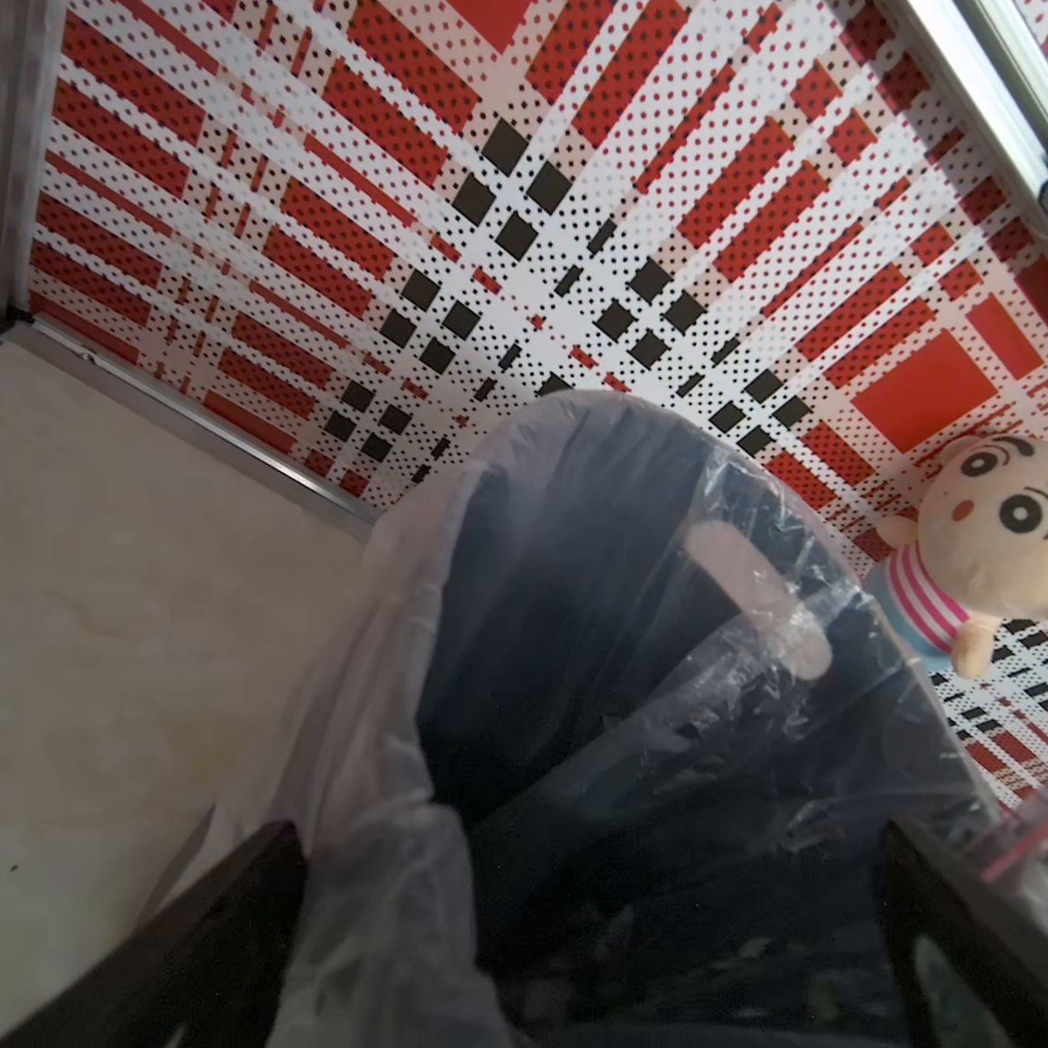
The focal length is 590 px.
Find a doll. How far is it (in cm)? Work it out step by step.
Location: (1016, 548)
Edges: (965, 677), (1030, 440)
Span in the image = √((1030 - 965)² + (677 - 440)²) = 246 px
Physical span ≈ 15.2 cm
Distance = focal length × physical span / span in the image = 590 × 15.2 / 246 = 36.5 cm
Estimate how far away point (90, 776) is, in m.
0.280
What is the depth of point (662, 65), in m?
0.299
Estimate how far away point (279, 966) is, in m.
0.090
